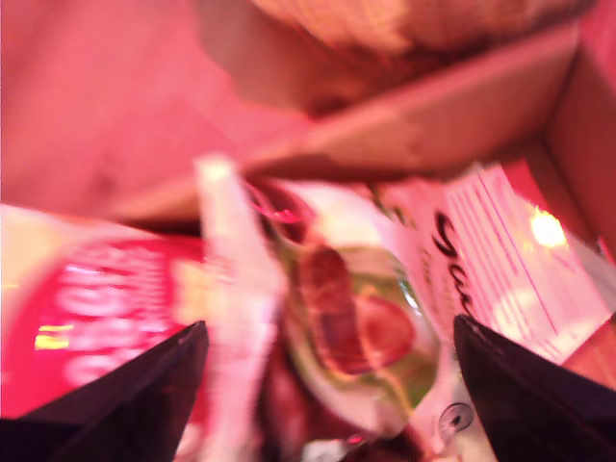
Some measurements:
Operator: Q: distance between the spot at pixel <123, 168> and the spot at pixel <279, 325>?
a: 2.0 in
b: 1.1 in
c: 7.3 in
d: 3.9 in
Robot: c
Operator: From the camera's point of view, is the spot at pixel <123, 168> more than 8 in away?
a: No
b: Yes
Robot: b
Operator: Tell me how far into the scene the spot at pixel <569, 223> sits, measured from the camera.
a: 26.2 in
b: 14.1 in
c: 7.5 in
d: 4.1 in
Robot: c
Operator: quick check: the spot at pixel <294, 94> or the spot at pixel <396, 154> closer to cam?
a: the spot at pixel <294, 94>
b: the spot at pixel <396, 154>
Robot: b
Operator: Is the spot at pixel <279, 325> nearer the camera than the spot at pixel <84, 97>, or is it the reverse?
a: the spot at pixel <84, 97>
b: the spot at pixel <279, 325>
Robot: b
